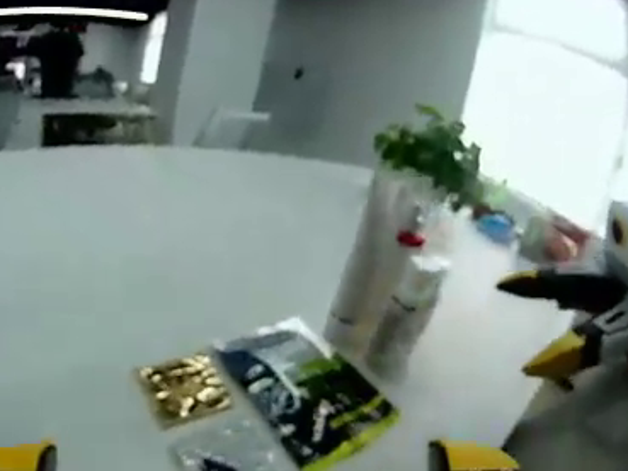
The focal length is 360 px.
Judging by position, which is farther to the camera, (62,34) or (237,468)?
(62,34)

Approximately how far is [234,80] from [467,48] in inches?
76.85

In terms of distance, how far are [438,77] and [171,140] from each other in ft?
7.228

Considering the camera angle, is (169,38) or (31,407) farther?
(169,38)

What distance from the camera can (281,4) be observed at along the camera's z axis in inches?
136.97

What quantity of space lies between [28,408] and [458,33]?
3065mm

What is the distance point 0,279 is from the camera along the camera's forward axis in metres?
0.292

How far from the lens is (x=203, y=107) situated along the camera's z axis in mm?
2830

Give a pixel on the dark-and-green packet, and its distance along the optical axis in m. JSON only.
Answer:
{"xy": [308, 395], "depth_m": 0.291}

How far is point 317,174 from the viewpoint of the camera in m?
1.253

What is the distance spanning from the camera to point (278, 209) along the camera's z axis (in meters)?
0.753

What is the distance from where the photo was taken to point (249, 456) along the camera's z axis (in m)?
0.219

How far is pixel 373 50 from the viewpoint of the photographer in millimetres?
2856

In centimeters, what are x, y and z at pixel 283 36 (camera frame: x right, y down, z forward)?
(-22.6, -216.8, 350.8)

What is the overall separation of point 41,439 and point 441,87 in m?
2.932

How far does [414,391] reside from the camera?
33.9 centimetres

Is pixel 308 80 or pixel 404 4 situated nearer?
pixel 404 4

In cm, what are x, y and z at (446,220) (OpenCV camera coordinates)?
(46.4, -6.2, 120.3)
